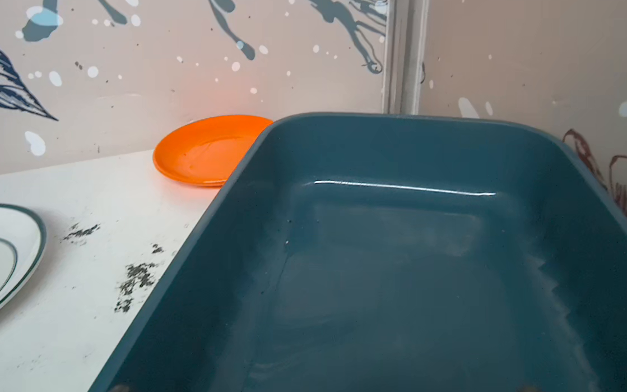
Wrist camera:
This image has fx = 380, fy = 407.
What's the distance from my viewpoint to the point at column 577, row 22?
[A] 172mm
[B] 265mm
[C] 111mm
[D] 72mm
[B] 265mm
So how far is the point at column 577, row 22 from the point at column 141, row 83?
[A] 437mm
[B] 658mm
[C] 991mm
[A] 437mm
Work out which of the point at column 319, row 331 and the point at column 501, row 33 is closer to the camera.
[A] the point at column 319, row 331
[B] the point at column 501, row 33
[A] the point at column 319, row 331
